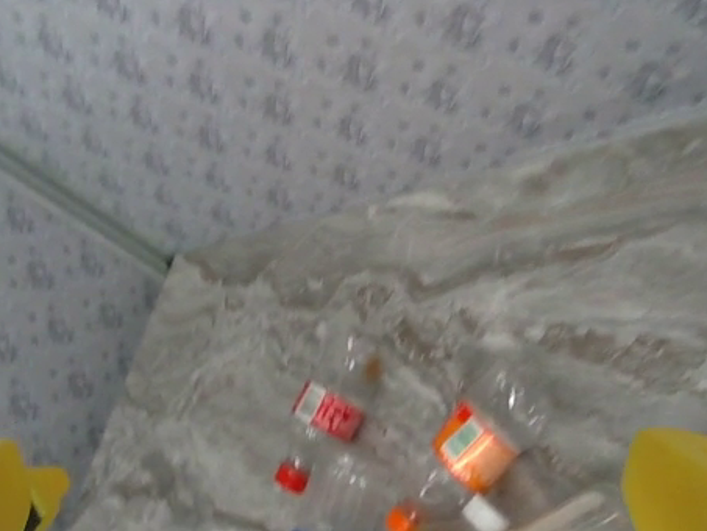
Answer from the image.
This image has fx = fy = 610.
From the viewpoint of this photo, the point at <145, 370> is 86.3 cm away.
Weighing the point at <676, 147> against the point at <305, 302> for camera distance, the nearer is the point at <676, 147>.
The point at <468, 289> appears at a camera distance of 59.9 cm.
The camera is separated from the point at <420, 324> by 61.2 cm.
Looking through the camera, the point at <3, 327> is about 82.1 cm away.
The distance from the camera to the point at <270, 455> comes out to 64.1 cm.
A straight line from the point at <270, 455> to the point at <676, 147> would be 48.6 cm long.
